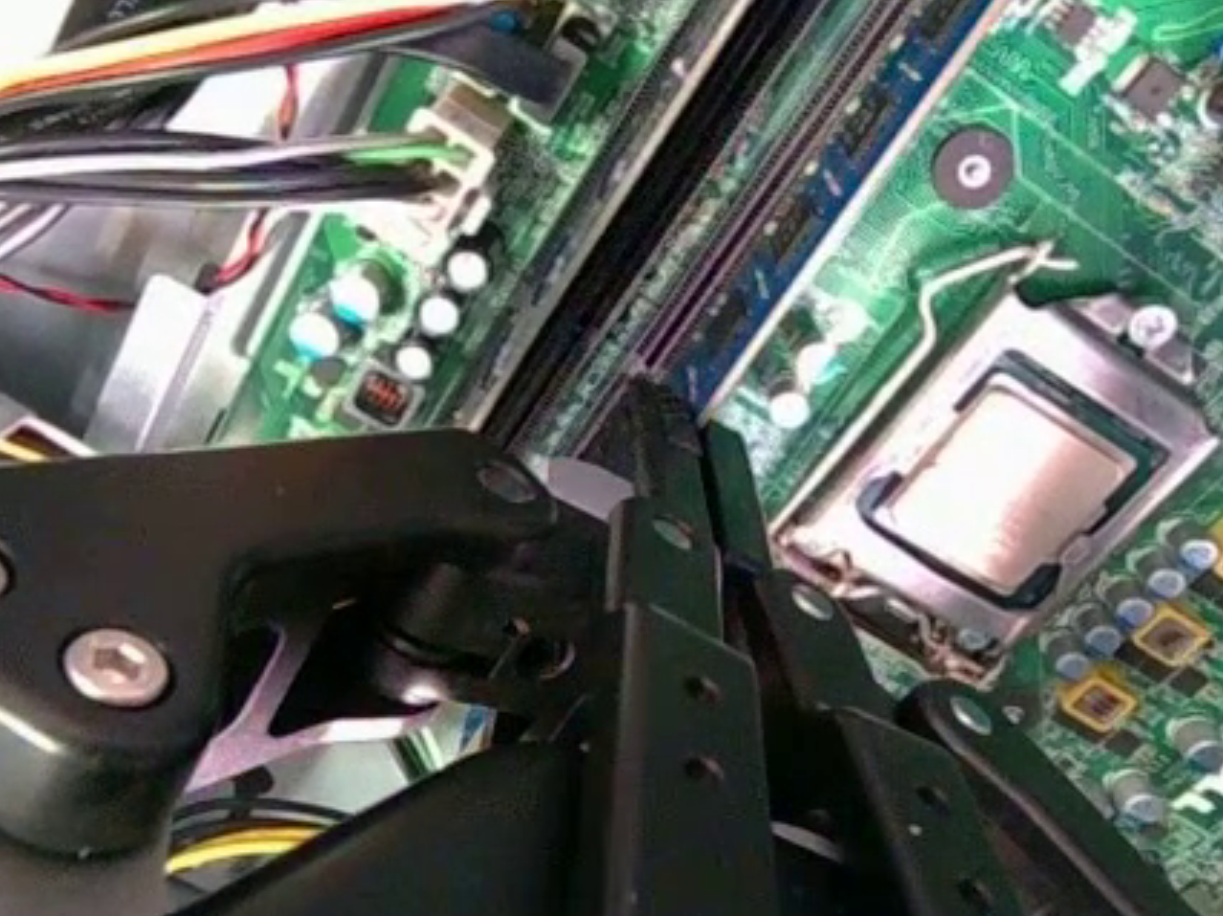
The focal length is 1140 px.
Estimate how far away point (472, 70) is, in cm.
13.1
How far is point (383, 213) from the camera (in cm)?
14.7
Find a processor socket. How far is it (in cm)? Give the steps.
Location: (1017, 475)
Edge pixels: (888, 594), (1130, 352)
Size in the image = √((1130 - 888)² + (594 - 352)²) = 342 px
Physical size ≈ 5.6 cm
Distance = focal length × physical size / size in the image = 1140 × 5.6 / 342 = 18.7 cm
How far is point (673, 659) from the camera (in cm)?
9.8
